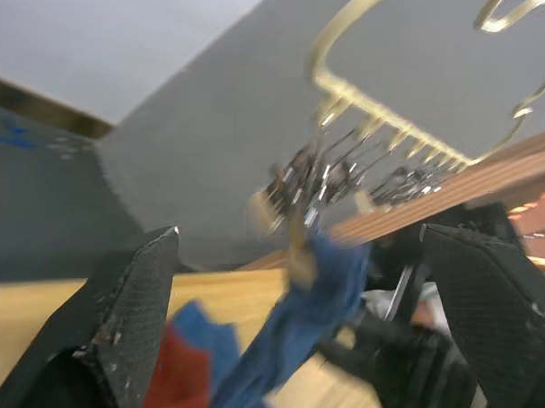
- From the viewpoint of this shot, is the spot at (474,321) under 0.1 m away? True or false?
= true
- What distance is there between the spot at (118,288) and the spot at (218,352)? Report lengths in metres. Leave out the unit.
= 0.334
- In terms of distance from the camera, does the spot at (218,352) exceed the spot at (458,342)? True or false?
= true
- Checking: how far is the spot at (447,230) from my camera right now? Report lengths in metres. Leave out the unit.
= 0.095
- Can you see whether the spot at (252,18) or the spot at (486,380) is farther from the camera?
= spot at (252,18)
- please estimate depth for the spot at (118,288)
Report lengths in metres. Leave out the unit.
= 0.066
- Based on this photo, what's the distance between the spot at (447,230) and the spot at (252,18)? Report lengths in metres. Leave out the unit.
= 0.871
